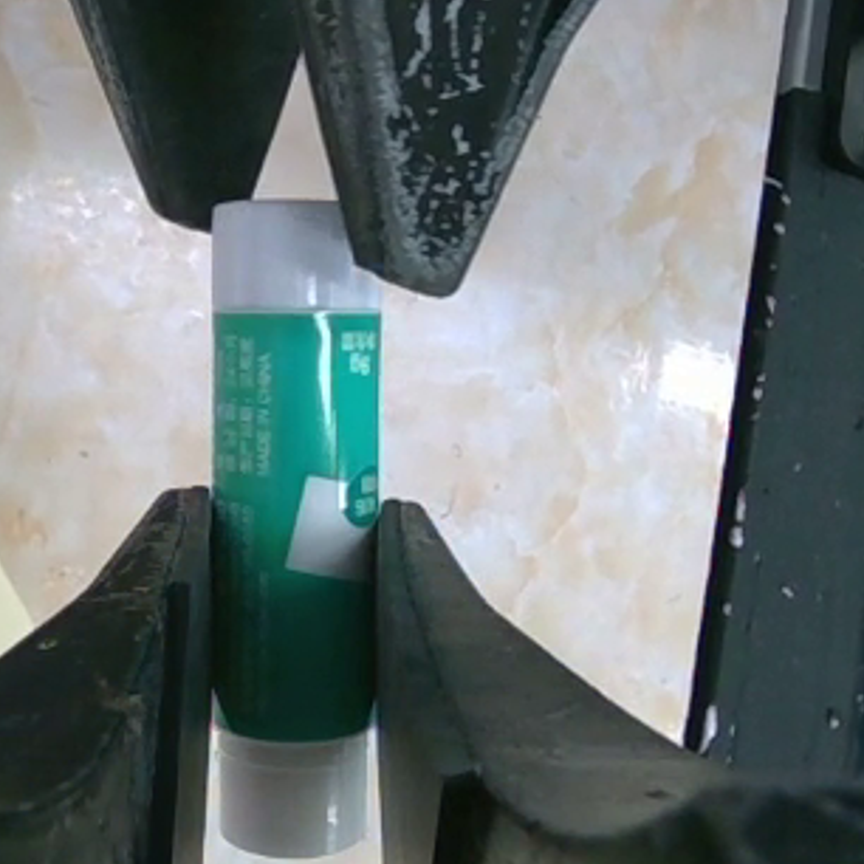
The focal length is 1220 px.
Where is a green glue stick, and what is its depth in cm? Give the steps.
Location: (292, 289)
Endpoints: (296, 201), (296, 856)
Size in the image = 856 - 201 = 655 px
Real size ~ 7.3 cm
Distance from the camera = focal length * real size / size in the image = 1220 * 7.3 / 655 = 13.6 cm
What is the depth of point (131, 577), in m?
0.11
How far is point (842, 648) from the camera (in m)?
0.39
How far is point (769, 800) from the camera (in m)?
0.04
